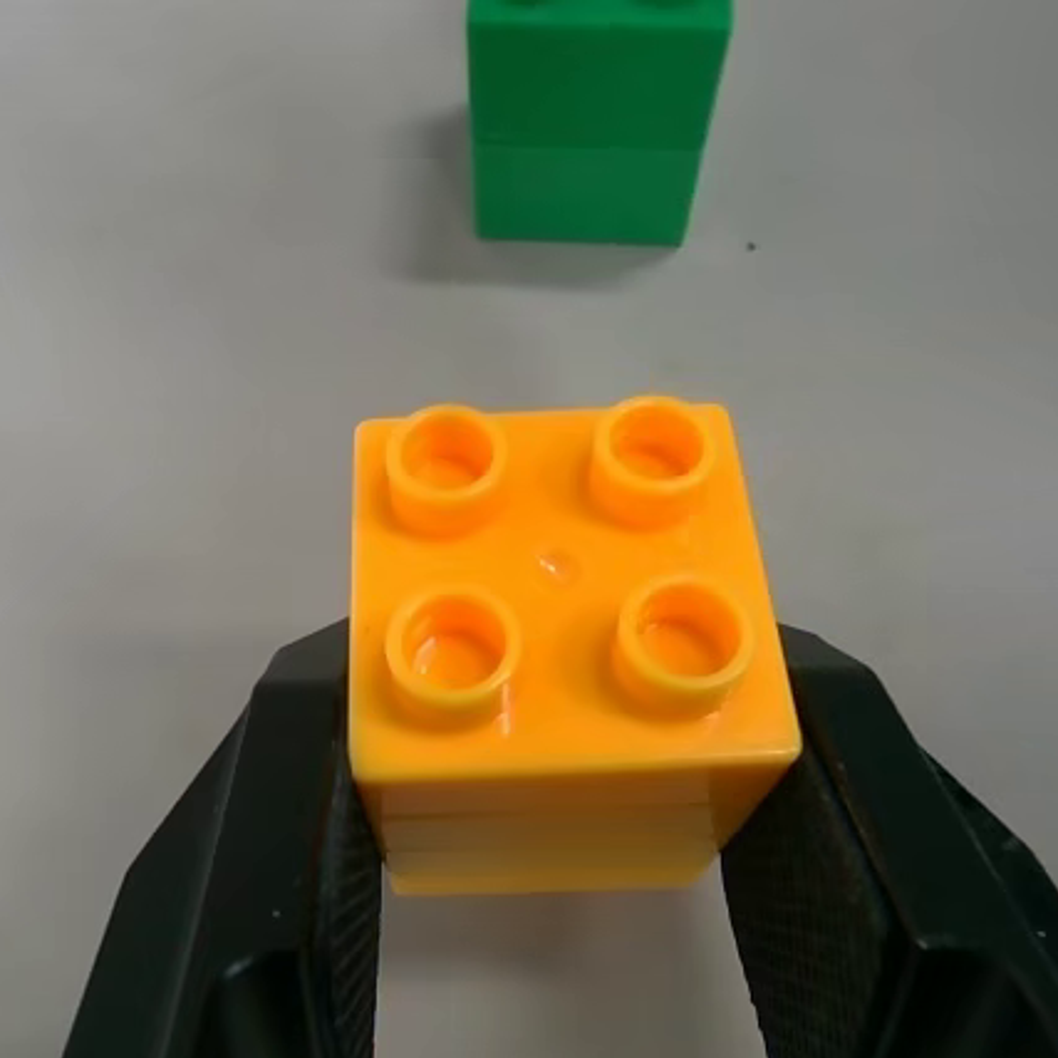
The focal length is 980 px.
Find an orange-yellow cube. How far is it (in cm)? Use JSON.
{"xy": [563, 630], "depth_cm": 7.4}
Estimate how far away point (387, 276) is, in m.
0.155
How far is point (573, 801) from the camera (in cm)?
7.4
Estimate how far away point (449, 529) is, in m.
0.078
